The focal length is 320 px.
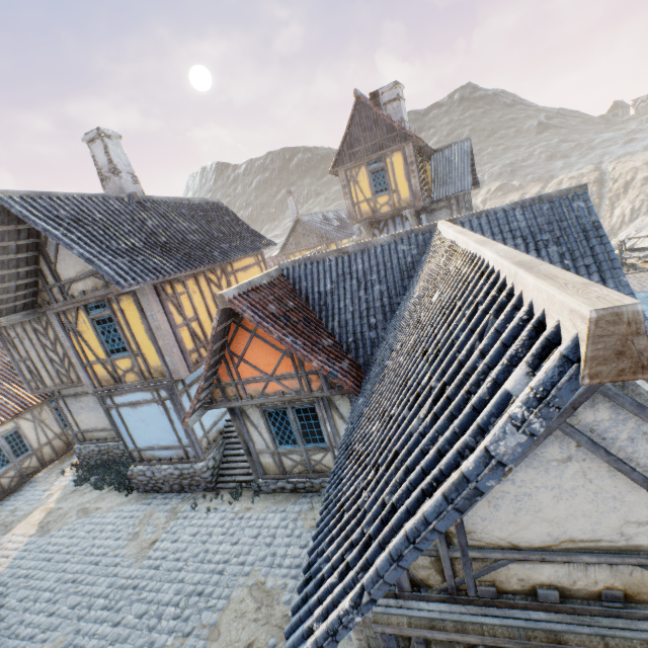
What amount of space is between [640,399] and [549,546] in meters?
1.45

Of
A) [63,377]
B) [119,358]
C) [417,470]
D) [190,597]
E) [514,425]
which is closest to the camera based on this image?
[514,425]

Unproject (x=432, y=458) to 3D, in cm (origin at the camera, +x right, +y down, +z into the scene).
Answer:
(71, 88, 212)

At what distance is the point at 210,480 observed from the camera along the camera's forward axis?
10625 mm

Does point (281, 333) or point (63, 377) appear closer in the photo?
point (281, 333)

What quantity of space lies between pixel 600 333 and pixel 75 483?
17922mm

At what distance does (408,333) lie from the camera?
4992 mm

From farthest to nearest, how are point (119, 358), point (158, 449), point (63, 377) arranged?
point (63, 377) > point (158, 449) > point (119, 358)

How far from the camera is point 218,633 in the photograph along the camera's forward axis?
6.61 meters

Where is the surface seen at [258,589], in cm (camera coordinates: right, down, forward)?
(-146, 593, 723)

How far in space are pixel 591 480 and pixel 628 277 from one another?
885 inches

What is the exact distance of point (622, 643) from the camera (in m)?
2.55

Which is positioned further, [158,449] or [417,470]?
[158,449]

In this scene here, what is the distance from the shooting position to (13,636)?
305 inches

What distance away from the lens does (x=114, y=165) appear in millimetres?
11500

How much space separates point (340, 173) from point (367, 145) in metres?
1.95

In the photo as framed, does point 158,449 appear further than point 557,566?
Yes

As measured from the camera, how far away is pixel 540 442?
2.35m

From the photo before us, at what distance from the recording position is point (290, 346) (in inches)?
269

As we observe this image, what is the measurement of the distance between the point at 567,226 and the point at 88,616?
14311 mm

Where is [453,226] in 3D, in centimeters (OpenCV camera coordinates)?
(239, -181, 599)

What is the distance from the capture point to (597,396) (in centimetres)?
218

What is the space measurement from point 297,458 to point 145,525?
17.6ft
